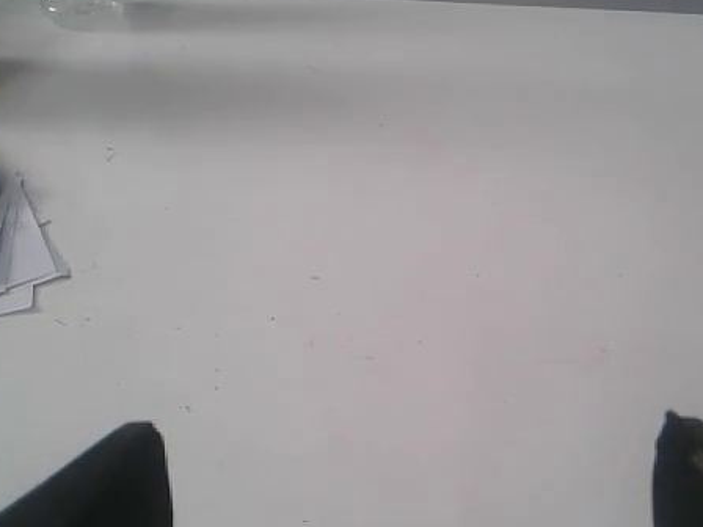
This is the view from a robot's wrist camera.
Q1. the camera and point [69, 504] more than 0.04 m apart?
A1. Yes

